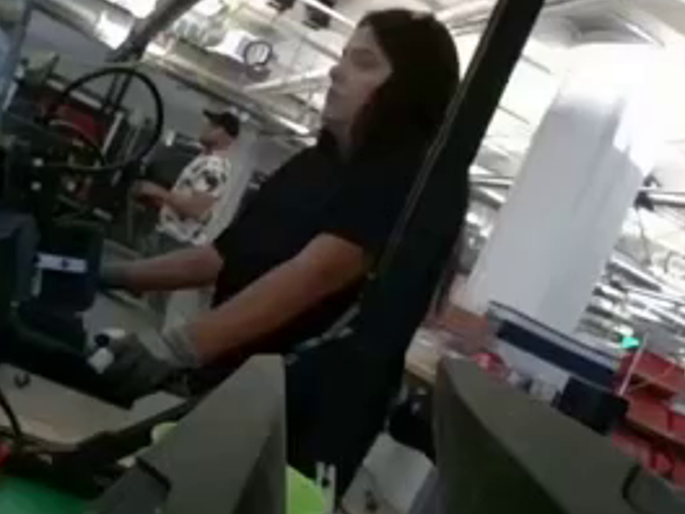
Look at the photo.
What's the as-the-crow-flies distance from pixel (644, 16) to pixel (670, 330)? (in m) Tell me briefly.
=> Estimated: 1.84 metres.
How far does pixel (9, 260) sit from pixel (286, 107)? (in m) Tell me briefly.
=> Around 4.27 metres.
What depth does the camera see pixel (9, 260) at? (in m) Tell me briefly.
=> 0.55 metres from the camera.
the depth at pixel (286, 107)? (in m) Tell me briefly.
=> I'd estimate 4.73 metres.
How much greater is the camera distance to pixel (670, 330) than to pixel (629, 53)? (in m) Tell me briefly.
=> 1.14 metres more distance.
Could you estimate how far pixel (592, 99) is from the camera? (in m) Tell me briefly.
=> Pixel (592, 99) sits about 3.60 metres away.
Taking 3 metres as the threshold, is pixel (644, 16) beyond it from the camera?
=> yes
